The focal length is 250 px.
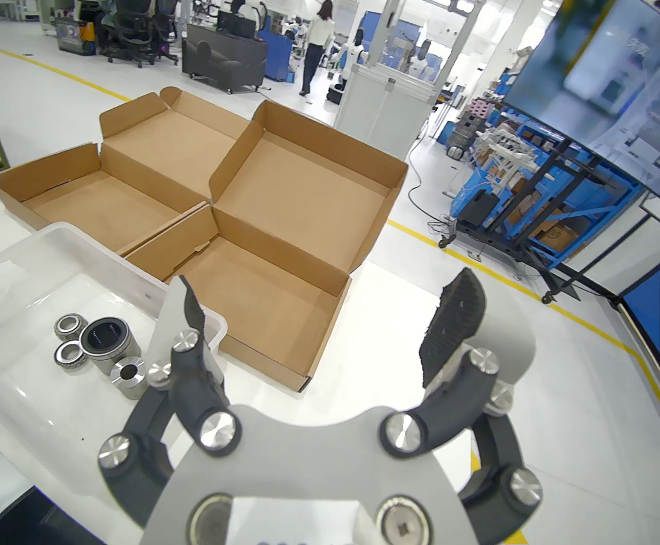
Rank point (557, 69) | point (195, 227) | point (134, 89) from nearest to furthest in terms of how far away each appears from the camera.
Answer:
point (195, 227), point (557, 69), point (134, 89)

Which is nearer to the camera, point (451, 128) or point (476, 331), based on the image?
point (476, 331)

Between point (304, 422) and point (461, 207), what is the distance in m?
2.214

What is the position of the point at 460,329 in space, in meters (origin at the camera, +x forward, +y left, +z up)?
(0.081, -0.046, -0.022)

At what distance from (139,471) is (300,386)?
314mm

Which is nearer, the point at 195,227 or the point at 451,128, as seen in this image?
the point at 195,227

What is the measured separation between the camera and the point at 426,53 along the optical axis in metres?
2.254

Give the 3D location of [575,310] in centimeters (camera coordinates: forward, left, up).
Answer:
(185.3, -206.0, -40.0)

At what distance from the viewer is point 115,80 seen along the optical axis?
220.9cm

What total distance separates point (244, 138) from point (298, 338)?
389 mm

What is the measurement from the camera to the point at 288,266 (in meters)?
0.501

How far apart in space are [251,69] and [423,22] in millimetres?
1920

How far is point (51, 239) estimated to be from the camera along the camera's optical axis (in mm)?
323

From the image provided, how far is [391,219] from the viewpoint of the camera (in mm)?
1963

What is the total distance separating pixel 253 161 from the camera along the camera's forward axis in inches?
19.73

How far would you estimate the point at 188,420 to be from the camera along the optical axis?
6.5cm

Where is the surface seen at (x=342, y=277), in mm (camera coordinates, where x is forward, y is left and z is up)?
(469, -35, -30)

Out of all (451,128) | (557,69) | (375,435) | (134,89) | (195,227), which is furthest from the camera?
(451,128)

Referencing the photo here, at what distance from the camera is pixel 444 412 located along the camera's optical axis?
2.48 inches

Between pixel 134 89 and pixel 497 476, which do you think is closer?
pixel 497 476

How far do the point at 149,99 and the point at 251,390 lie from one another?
2.320ft

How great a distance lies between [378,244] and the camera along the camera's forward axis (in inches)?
66.01

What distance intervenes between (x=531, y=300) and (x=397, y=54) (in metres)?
2.506
